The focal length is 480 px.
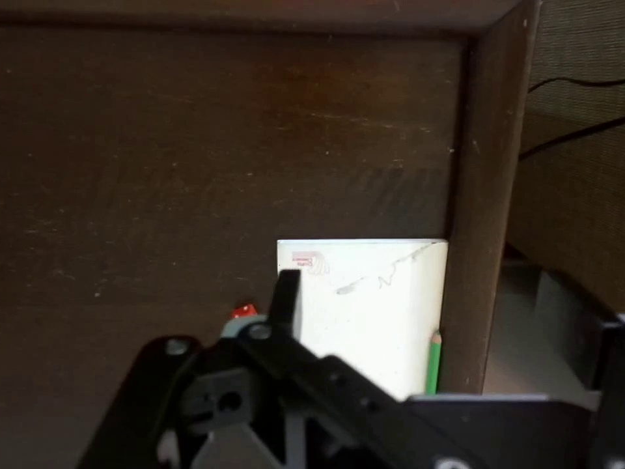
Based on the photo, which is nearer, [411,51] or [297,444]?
[297,444]

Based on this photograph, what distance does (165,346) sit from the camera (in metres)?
0.108

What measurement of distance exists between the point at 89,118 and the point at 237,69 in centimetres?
9.8

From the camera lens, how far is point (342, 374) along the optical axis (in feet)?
0.307

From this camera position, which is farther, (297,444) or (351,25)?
(351,25)

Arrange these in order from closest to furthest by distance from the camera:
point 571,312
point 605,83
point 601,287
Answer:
point 571,312
point 605,83
point 601,287

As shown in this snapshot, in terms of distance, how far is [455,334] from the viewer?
0.357 meters

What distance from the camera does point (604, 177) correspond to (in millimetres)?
548

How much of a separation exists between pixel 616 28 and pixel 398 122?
1.432 ft

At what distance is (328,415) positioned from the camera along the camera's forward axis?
0.272 feet

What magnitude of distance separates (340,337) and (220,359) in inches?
10.13

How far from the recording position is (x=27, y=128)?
30.7 cm

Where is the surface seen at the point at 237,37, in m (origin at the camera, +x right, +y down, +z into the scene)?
(-0.046, -0.121, 0.297)

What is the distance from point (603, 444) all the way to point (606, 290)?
57.3 centimetres

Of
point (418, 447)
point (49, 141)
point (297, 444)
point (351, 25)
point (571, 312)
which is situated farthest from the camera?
point (49, 141)

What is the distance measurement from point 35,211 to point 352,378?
305 millimetres

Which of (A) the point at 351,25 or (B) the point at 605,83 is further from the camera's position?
(B) the point at 605,83

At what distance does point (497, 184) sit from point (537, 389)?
44.1 centimetres

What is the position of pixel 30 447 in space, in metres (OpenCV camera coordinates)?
(-0.223, 0.169, 0.385)

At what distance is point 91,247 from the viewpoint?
0.336 metres

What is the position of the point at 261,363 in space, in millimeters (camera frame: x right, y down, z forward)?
(-11, 28, 105)

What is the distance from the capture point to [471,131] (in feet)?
1.042

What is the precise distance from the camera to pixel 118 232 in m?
0.334
